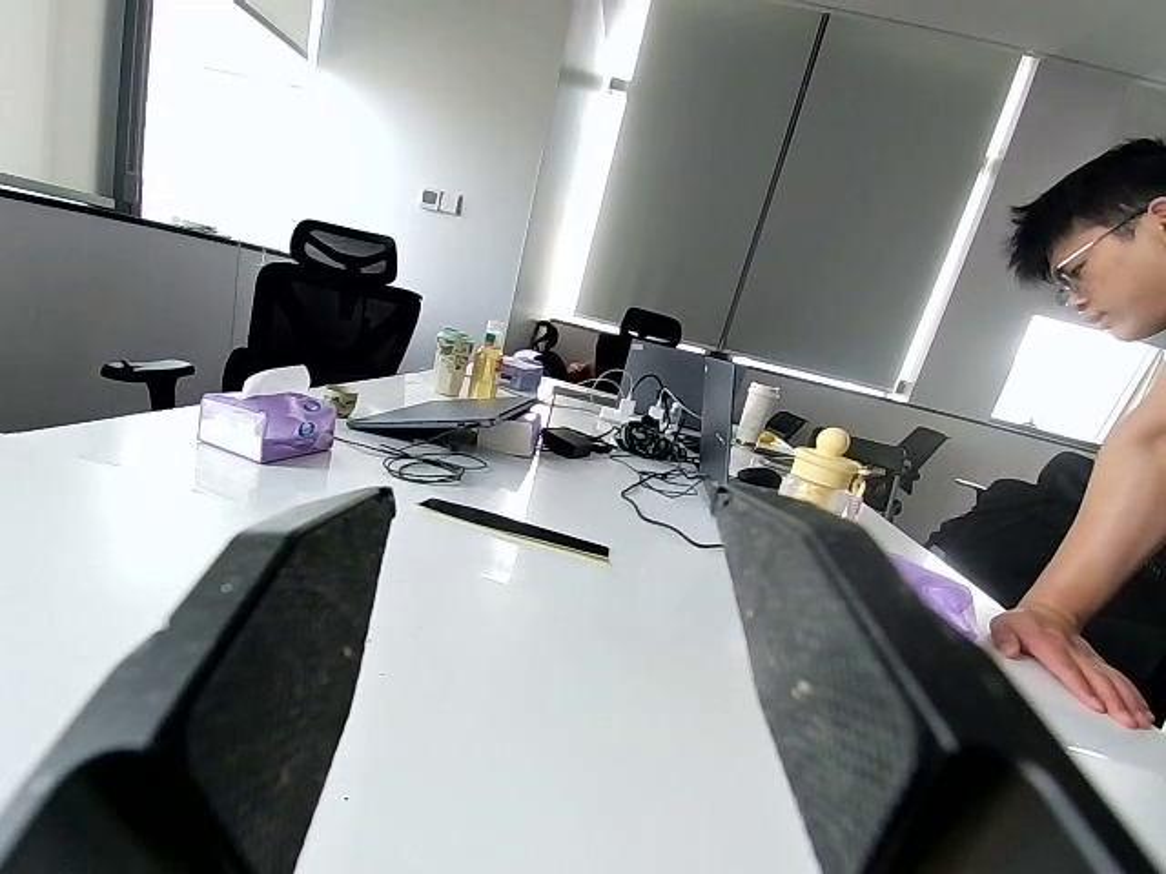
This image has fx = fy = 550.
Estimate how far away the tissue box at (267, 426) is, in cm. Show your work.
Physical size ~ 7.8 cm
Opposite edges: (267, 396), (267, 461)
Size in pixels = 461 - 396 = 65 px
Depth = focal length * physical size / size in pixels = 550 * 7.8 / 65 = 66.0 cm
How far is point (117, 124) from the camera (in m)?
1.482
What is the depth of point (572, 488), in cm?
80.6
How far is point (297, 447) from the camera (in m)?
0.660
